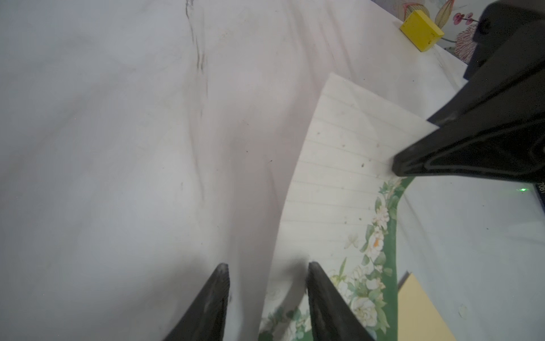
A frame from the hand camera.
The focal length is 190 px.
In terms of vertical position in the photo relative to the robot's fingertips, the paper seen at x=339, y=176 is further up.
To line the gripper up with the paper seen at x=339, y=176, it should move 0.036 m to the right and 0.038 m up.
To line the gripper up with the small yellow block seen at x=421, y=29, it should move 0.264 m to the right and 0.137 m up.
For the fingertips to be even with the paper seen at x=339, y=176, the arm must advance 0.024 m.
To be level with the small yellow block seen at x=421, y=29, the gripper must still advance 0.333 m.
